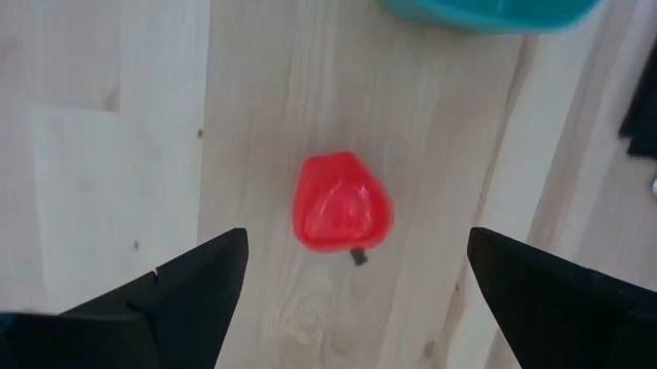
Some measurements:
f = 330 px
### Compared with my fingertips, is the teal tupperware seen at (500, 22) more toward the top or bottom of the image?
top

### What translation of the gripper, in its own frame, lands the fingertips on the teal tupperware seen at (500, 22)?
right: 2.4 in, up: 2.9 in, forward: 2.3 in

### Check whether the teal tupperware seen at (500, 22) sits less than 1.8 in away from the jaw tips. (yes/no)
no

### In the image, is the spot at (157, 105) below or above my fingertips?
above

